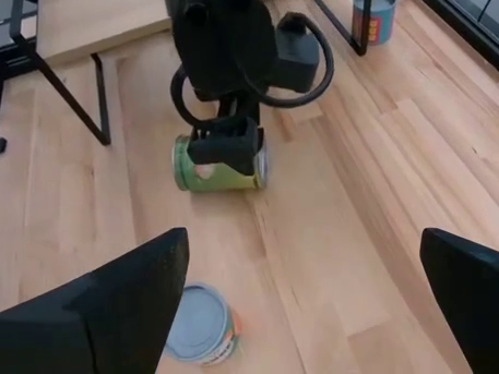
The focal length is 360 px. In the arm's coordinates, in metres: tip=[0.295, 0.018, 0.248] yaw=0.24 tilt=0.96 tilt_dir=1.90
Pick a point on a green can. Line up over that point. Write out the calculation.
Green can: at (215, 177)
Spot straight below the gripper: (325, 361)
Gap right in the image ≈ -0.107 m
Gap up in the image ≈ 0.182 m
Image right, in the arm's axes = (cos(yaw), sin(yaw)) = (cos(0.24), sin(0.24)) = (0.971, 0.238)
Image up, in the arm's axes = (-sin(yaw), cos(yaw)) = (-0.238, 0.971)
Move = gap right × image right + gap up × image up = -0.107 × (0.971, 0.238) + 0.182 × (-0.238, 0.971) = (-0.147, 0.151) m
Goal = tip + move = (0.295, 0.018) + (-0.147, 0.151) = (0.148, 0.169) m
Length of the move = √((-0.147)² + 0.151²) = 0.211 m
Lined up before the move (within 0.02 m)? 0.211 ≥ 0.02, so no
